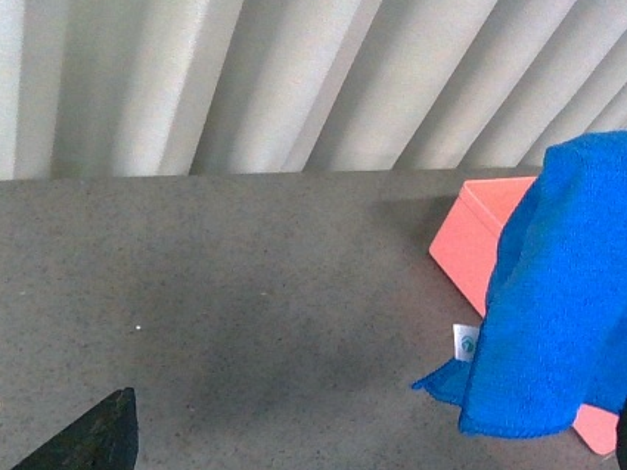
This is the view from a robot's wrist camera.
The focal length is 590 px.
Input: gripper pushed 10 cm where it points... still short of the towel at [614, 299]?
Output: yes
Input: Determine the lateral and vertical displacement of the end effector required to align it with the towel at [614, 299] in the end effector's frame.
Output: right: 15.7 cm / down: 9.8 cm
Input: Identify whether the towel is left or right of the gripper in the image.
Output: right
